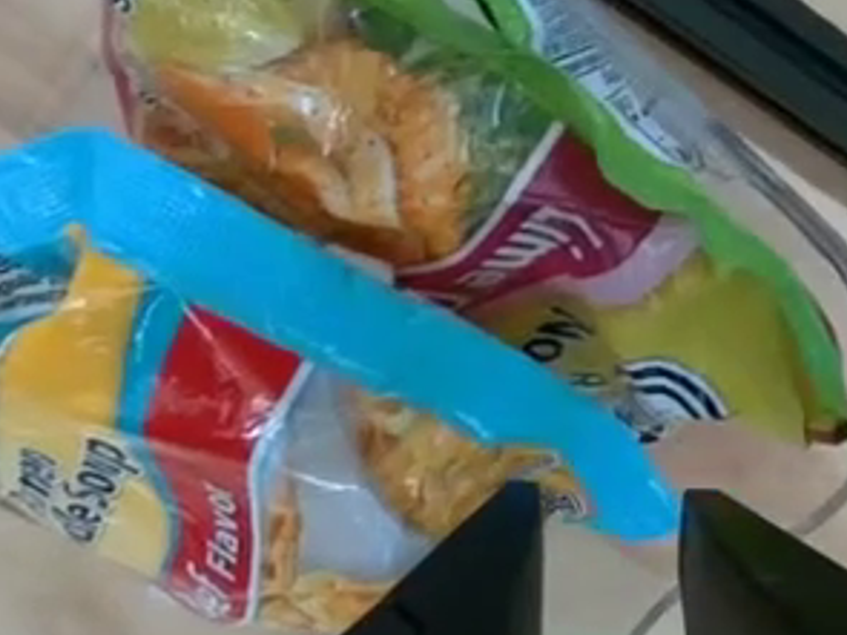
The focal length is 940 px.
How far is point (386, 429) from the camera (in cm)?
12.5
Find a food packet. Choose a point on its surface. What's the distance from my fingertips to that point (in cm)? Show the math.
Where the fingertips would meet: at (618, 523), depth ≈ 10.9 cm
Food packet: at (345, 76), depth ≈ 10.8 cm
Ahead = object depth − fingertip depth = 10.8 − 10.9 = -0.1 cm
Right of the fingertips ≈ -3.2 cm
Down from the fingertips ≈ -5.2 cm
Straight-line distance = √(ahead² + right² + down²) = √((-0.1)² + (-3.2)² + (-5.2)²) = 6.1 cm
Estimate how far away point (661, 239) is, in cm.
11.1
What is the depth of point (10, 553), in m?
0.24
